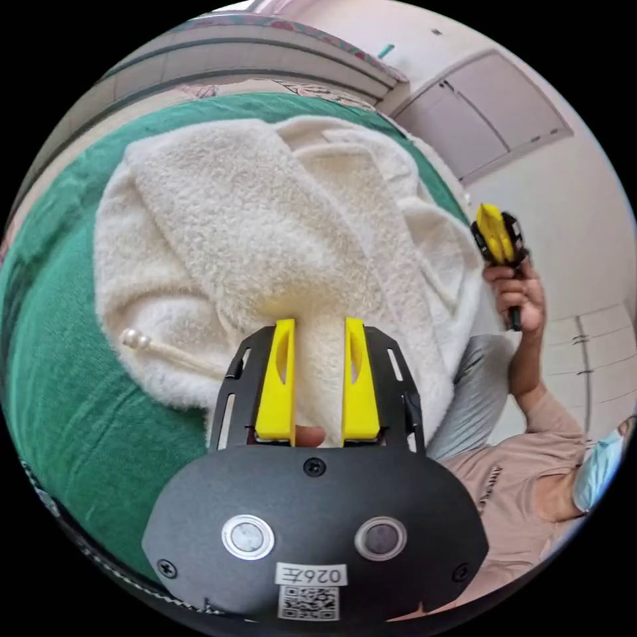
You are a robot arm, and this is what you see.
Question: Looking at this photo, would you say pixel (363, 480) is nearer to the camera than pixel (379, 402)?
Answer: yes

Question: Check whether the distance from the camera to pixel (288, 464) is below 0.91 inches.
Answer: no

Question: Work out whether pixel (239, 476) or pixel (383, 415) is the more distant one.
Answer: pixel (383, 415)

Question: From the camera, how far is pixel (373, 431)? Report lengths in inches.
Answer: 2.5 inches

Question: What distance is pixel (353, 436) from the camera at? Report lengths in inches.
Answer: 2.5 inches

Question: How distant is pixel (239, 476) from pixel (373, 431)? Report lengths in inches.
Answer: 1.9 inches

